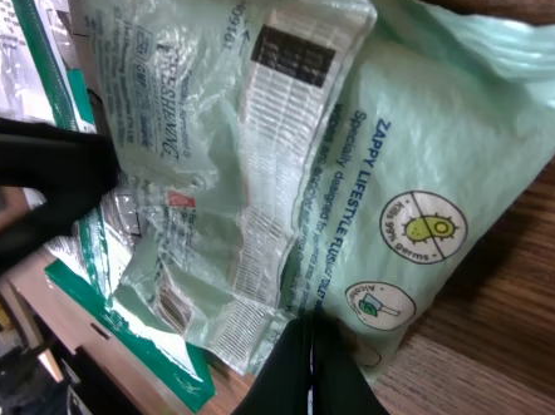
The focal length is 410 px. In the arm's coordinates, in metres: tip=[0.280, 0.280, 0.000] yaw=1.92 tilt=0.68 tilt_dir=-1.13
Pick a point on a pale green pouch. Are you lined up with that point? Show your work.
Pale green pouch: pixel (471, 89)
Where the gripper would land, going straight down: (347, 303)
Gap right in the picture ≈ 0.024 m
Gap up in the picture ≈ 0.061 m
Picture right, in the arm's axes = (cos(yaw), sin(yaw)) = (cos(1.92), sin(1.92)) = (-0.342, 0.940)
Picture up, in the arm's axes = (-sin(yaw), cos(yaw)) = (-0.940, -0.342)
Move = gap right · picture right + gap up · picture up = 0.024 · (-0.342, 0.940) + 0.061 · (-0.940, -0.342) = (-0.066, 0.002) m
Goal = tip + move = (0.280, 0.280) + (-0.066, 0.002) = (0.214, 0.282) m
Distance to move = √((-0.066)² + 0.002²) = 0.066 m
Lined up (within 0.02 m)? 0.066 ≥ 0.02, so no
